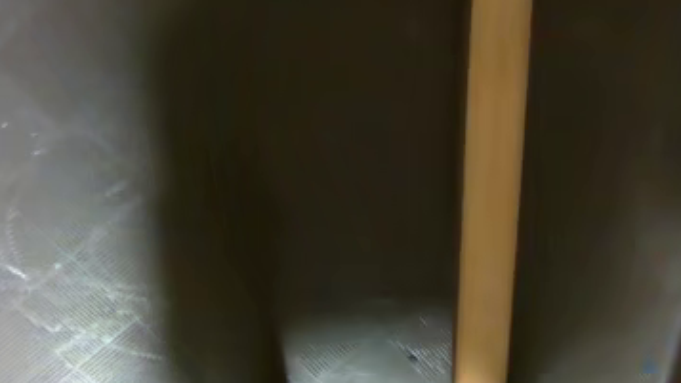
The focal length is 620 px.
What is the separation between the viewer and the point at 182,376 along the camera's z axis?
92 millimetres

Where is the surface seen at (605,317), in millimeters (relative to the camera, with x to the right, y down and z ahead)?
(41, 19, 92)

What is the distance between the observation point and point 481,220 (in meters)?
0.084

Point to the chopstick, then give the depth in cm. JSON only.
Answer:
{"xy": [491, 172], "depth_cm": 8.3}

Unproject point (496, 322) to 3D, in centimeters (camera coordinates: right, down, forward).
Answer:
(2.3, 1.9, 8.8)

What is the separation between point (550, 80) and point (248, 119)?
0.133 ft

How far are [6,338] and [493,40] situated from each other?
78 millimetres

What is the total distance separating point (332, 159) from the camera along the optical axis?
0.276ft

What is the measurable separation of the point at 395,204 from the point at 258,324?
0.087 ft

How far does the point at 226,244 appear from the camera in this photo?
87 millimetres

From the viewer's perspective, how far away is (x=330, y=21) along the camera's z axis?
79mm

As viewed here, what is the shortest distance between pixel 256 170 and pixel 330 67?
17mm

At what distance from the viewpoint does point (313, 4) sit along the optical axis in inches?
3.10

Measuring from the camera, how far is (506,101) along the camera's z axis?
8.0 centimetres

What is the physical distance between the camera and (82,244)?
8.6 cm
